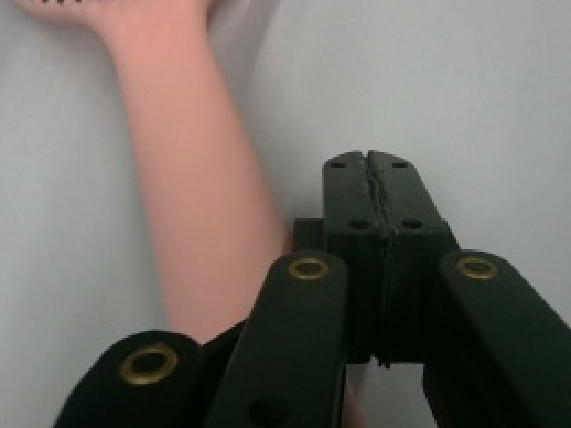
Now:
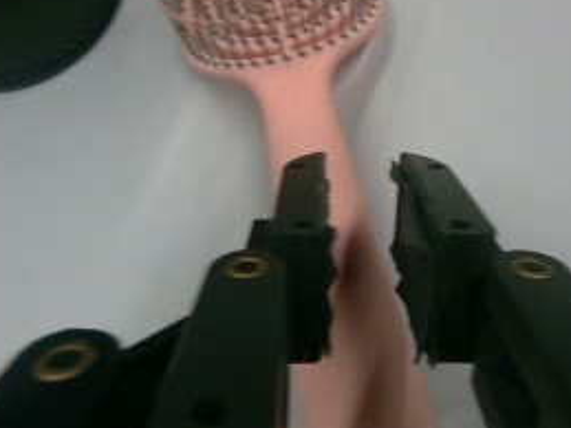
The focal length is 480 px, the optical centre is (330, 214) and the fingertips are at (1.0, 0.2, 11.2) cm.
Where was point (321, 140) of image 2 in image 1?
[199, 99]
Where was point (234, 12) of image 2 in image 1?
out of view
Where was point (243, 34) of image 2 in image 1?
out of view
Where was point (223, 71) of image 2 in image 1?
[57, 9]
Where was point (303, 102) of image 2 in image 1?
[169, 48]
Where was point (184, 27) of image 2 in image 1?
out of view
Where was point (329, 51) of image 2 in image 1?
out of view
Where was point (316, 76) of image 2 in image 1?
[185, 9]
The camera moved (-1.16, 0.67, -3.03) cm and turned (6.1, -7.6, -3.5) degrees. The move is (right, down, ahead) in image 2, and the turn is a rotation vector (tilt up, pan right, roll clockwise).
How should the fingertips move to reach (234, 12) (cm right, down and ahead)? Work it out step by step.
Same point in image 1: out of view, so can't triangulate
Depth ~ 15.2 cm
Right of the camera = (x - centre x) * depth / focal length = (234 - 330) * 15.2 / 480 = -3.0 cm
Down from the camera = (y - centre y) * depth / focal length = (12 - 214) * 15.2 / 480 = -6.4 cm
From the fingertips = (right, down, depth) - fingertips = (-3.0, -6.4, 15.2) - (1.0, 0.2, 11.2) = (-4.0, -6.6, 4.0) cm
Is that point where the fingertips would close? no
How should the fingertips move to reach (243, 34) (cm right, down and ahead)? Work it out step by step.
Same point in image 1: out of view, so can't triangulate
Depth ~ 15.1 cm
Right of the camera = (x - centre x) * depth / focal length = (243 - 330) * 15.1 / 480 = -2.7 cm
Down from the camera = (y - centre y) * depth / focal length = (34 - 214) * 15.1 / 480 = -5.7 cm
From the fingertips = (right, down, depth) - fingertips = (-2.7, -5.7, 15.1) - (1.0, 0.2, 11.2) = (-3.7, -5.9, 3.9) cm
Is that point where the fingertips would close? no
